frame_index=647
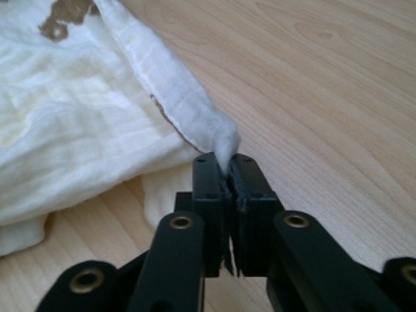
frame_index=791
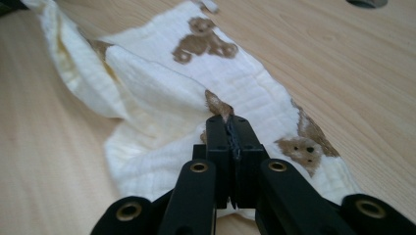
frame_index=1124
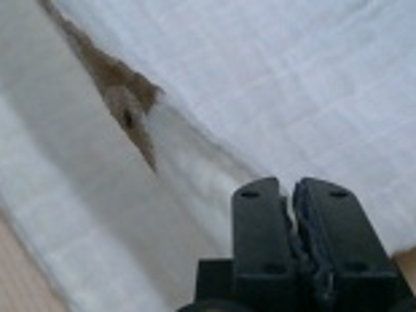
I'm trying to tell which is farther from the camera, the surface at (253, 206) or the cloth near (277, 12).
the cloth near (277, 12)
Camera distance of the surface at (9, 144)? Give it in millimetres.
186 mm
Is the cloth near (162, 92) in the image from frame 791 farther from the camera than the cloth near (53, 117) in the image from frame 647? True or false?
true
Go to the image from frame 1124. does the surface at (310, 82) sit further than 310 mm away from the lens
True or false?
false
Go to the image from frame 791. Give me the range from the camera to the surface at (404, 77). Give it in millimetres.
196 mm
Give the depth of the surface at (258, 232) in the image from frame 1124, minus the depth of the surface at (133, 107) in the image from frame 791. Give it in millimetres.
-79 mm
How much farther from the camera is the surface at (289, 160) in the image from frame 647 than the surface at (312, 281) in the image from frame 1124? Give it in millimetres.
72 mm
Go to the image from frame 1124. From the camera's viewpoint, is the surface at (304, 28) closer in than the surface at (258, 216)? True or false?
false
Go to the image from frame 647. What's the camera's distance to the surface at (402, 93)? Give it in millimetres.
170 mm
